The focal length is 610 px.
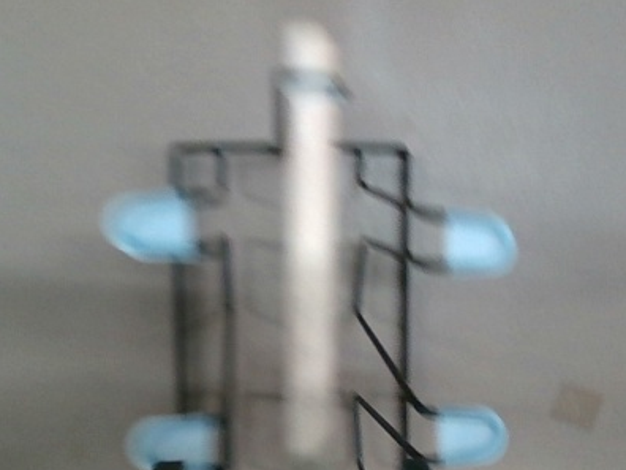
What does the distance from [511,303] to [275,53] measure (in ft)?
0.66

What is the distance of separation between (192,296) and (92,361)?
0.07m

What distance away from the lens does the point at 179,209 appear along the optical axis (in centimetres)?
32.6

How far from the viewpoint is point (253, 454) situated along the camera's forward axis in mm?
355

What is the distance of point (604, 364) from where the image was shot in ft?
1.20

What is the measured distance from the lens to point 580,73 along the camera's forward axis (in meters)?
0.36

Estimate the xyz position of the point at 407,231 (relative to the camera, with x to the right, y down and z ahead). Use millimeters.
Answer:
(55, -2, 357)

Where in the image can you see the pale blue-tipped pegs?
[150, 220]

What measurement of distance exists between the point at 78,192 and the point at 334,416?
194 mm

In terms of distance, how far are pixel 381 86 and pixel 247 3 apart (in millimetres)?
88

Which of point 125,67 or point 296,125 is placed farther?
point 125,67

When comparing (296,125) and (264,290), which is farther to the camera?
(264,290)

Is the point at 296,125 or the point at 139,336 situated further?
the point at 139,336

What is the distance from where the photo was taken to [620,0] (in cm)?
36.0

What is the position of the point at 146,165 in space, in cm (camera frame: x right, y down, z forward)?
(-9.3, -3.9, 34.7)

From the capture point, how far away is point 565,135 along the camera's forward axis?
36.0cm

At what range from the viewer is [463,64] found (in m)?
0.35

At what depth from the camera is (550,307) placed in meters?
0.36

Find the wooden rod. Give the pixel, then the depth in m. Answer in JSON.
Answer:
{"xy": [307, 266], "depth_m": 0.276}
